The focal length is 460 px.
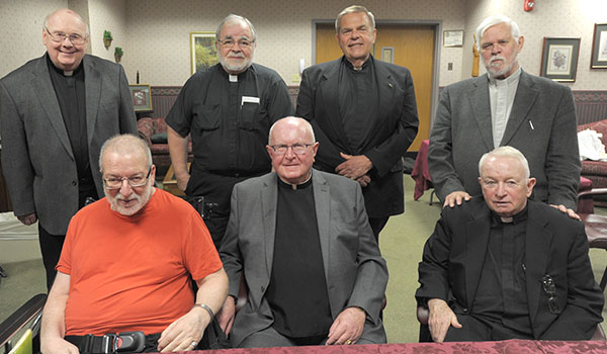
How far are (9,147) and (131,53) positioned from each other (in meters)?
5.79

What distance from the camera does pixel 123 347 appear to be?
136cm

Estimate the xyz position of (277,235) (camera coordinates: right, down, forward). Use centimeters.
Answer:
(-10, 22, 177)

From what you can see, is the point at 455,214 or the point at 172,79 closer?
the point at 455,214

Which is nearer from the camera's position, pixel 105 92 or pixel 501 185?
pixel 501 185

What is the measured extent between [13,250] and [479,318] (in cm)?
364

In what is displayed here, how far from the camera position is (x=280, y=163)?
1782 millimetres

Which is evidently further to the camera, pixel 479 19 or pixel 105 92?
pixel 479 19

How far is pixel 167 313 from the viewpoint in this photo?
1.52 meters

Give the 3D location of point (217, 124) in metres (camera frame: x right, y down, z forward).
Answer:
(-0.44, -0.26, 2.36)

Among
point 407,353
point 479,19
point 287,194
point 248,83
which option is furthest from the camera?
point 479,19

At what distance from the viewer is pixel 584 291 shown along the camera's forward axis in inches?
63.0

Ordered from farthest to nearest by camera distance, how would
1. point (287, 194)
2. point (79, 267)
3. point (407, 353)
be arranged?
point (287, 194) → point (79, 267) → point (407, 353)

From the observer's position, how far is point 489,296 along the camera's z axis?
167 cm

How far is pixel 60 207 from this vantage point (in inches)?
82.5

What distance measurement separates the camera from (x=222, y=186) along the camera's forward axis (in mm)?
2383

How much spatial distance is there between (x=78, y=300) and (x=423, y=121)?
22.9 feet

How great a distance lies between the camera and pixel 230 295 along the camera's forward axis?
1.69 meters

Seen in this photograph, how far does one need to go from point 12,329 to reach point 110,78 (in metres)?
1.23

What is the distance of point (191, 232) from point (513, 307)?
3.80ft

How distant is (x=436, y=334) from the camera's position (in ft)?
5.24

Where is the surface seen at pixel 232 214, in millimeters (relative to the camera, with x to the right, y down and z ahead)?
(-278, 148, 1809)

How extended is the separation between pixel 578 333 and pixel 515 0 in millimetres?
5454
